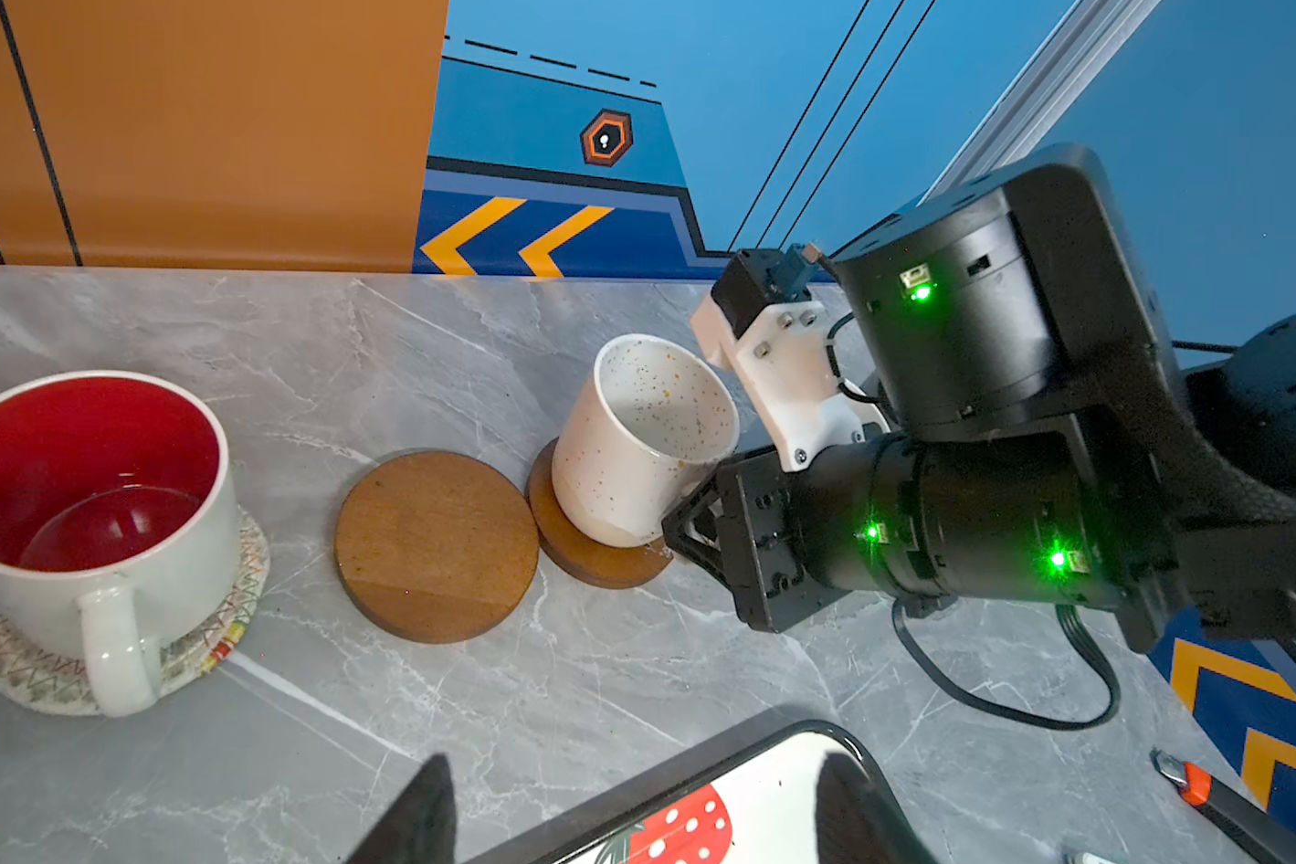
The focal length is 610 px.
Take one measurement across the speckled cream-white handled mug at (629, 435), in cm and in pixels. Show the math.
Real span ≈ 7.4 cm
Edges: (580, 392), (690, 488)
Span in pixels = √((690 - 580)² + (488 - 392)²) = 146 px
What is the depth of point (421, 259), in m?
0.494
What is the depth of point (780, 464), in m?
0.257
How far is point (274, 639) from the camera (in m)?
0.294
